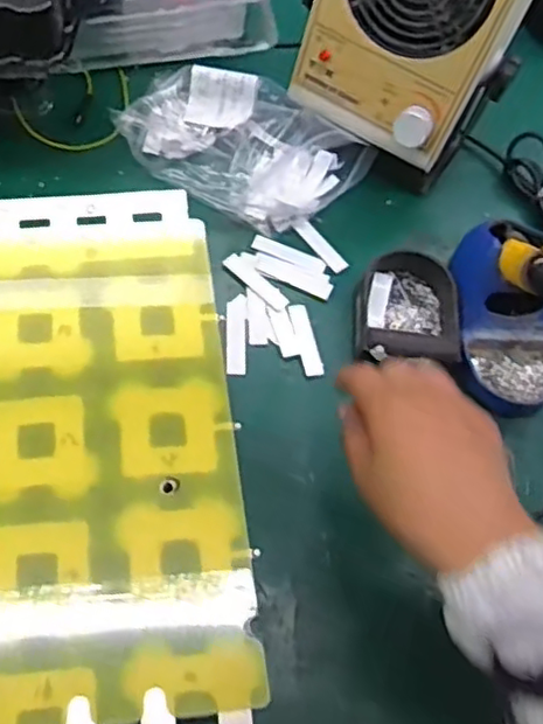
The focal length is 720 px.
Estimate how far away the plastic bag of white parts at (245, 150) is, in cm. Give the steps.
Opposite edges: (148, 91), (341, 195)
Real span: about 19.3 cm
Span in the image = sqrt((341 - 148)^2 + (195 - 91)^2) = 219 px
Distance from the camera = focal length * real span / span in the image = 720 * 19.3 / 219 = 63.5 cm
